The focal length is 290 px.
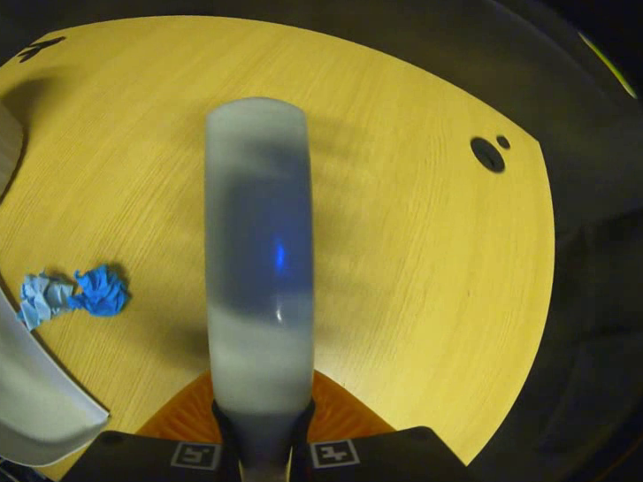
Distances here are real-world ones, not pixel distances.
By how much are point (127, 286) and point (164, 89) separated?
224mm

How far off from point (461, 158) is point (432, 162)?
0.049 metres

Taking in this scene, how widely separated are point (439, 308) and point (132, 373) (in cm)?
25.2

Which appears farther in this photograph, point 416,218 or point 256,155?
point 416,218

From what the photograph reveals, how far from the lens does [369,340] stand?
0.659ft

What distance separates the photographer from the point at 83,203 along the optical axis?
171 millimetres

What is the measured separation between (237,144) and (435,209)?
0.685 feet

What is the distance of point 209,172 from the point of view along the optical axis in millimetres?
86

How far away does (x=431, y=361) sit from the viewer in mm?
209

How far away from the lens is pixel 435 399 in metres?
0.201

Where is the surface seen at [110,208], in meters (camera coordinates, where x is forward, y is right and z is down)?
(0.177, -0.163, -0.033)

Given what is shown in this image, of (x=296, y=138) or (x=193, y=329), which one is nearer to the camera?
(x=296, y=138)

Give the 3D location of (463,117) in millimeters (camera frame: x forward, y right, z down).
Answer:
(305, 195, -180)

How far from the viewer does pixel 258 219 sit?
0.277 ft

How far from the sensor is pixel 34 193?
15.7cm

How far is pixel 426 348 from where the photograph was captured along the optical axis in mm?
211

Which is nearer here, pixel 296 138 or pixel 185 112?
pixel 296 138

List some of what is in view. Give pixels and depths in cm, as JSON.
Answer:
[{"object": "paper balls", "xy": [71, 301], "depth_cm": 13.6}, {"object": "broom", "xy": [259, 256], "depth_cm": 8.4}]
